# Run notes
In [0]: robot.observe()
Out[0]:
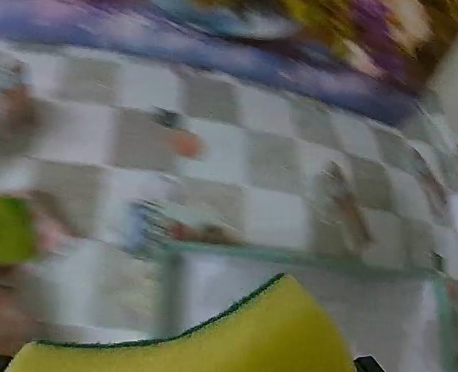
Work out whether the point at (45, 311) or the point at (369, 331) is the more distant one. the point at (369, 331)
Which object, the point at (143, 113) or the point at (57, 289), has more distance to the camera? the point at (143, 113)
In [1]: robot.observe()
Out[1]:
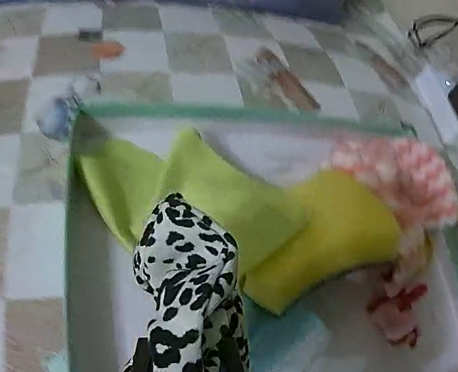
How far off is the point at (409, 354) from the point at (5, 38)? 45.3 cm
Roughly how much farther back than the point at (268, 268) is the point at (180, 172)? 5.8 cm
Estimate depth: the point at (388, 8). 56.6 cm
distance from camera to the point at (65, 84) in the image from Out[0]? 34.4 cm
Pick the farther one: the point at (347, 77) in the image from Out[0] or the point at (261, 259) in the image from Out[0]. the point at (347, 77) in the image from Out[0]
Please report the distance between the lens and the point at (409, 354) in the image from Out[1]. 24.1 cm
